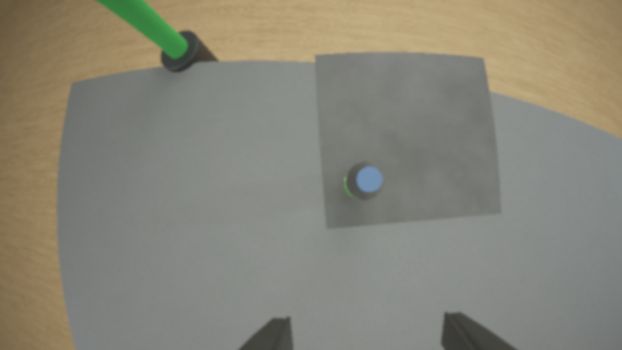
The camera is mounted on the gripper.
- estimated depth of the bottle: 0.35 metres.
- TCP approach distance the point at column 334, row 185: 0.40 metres.
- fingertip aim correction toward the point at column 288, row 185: Left by 0.11 metres, up by 0.04 metres.
